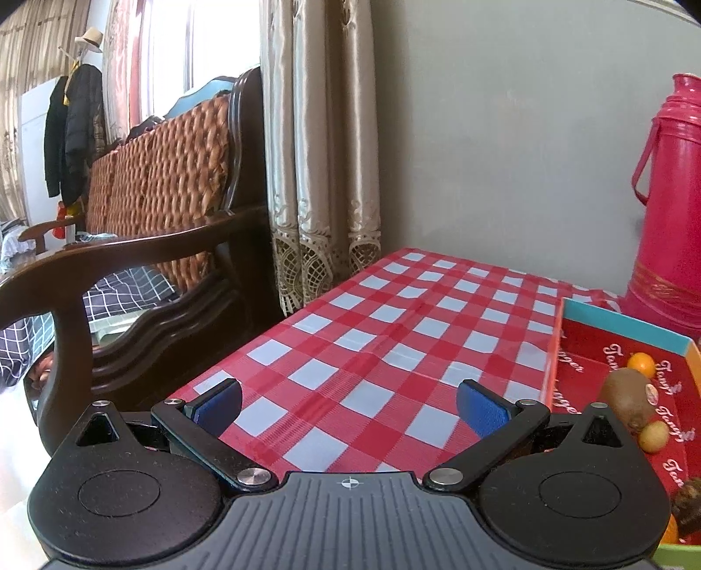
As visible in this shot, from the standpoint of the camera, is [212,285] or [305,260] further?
[212,285]

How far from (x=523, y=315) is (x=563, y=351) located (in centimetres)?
8.0

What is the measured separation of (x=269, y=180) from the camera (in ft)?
1.864

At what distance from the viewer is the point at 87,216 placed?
1.395 m

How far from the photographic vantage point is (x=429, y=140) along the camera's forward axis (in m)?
0.523

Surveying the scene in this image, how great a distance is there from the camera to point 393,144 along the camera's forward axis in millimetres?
564

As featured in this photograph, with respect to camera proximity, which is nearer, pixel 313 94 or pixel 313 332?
pixel 313 332

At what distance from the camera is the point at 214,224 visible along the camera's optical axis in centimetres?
54.8

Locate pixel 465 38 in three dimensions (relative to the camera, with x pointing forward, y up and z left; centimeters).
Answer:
(40.0, 45.6, -19.7)

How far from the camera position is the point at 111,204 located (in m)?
1.098

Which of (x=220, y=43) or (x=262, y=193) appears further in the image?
(x=220, y=43)

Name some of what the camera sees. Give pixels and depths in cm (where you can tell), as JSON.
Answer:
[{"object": "box", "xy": [613, 318], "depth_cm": 24.2}, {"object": "wooden wicker-backed sofa", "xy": [166, 210], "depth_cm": 75.1}, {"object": "kiwi", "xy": [626, 397]}, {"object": "small tan fruit", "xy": [653, 435]}]

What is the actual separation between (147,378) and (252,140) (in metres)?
0.511

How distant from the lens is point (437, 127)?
1.659ft

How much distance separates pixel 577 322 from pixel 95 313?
83.3 cm

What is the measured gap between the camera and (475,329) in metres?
0.335

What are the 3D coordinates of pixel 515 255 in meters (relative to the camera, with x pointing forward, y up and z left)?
(0.513, 0.083, -0.285)

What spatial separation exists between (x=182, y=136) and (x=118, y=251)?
1.554 feet
